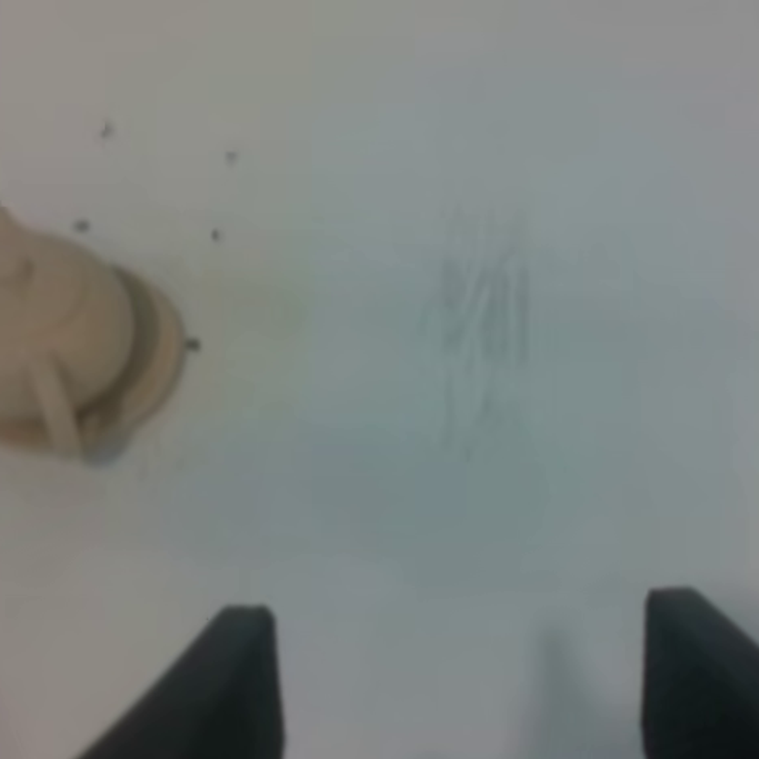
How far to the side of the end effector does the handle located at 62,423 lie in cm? left by 14.0 cm
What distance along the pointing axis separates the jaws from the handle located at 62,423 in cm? ~27.2 cm
